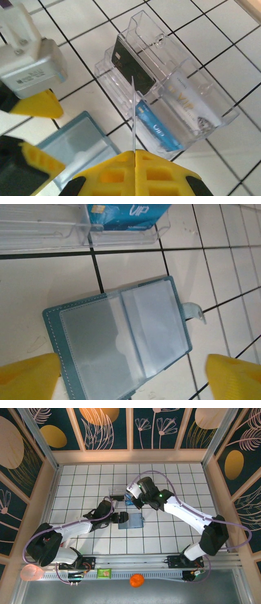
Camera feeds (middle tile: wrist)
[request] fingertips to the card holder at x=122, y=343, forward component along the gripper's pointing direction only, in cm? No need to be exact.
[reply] 5cm in the pointing direction.
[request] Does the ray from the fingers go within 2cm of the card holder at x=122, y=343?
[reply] Nope.
